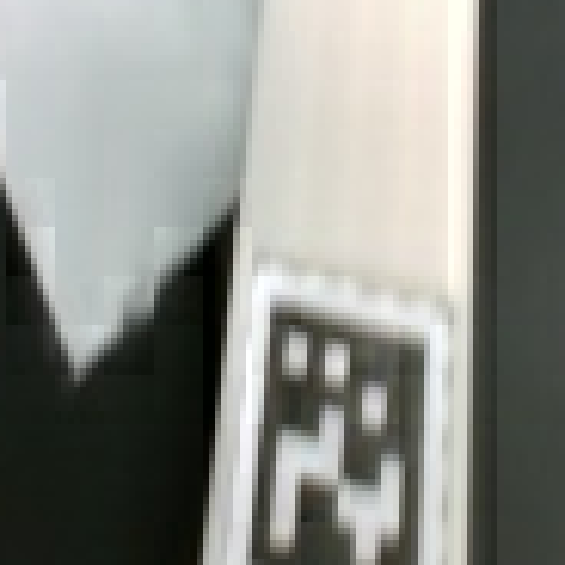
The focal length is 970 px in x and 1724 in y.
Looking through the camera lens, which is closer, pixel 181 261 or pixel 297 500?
pixel 297 500

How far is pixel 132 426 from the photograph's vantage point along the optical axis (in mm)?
146

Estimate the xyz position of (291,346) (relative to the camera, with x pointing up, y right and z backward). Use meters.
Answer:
(-0.004, 0.001, -0.118)

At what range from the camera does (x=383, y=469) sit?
4.49 inches

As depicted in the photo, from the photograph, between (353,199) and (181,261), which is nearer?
(353,199)

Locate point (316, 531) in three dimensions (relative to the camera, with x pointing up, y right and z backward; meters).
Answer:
(-0.016, 0.004, -0.112)

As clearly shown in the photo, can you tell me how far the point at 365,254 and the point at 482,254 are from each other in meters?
0.041

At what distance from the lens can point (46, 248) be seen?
0.503 ft

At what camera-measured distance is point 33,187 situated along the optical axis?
156 millimetres

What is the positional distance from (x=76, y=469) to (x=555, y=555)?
2.79 inches

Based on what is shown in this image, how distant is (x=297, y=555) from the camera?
0.363 ft

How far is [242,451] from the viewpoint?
11.4 centimetres

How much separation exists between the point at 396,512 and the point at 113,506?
1.89 inches

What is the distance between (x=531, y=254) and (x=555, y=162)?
0.038ft

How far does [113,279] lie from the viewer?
6.00 inches

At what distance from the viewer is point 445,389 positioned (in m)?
0.117

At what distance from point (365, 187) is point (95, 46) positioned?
0.060 m

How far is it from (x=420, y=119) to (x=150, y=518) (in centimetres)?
5.1

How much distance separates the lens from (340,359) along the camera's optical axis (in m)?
0.118

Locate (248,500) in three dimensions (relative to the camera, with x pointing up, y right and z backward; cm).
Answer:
(-1.4, -0.4, -11.2)
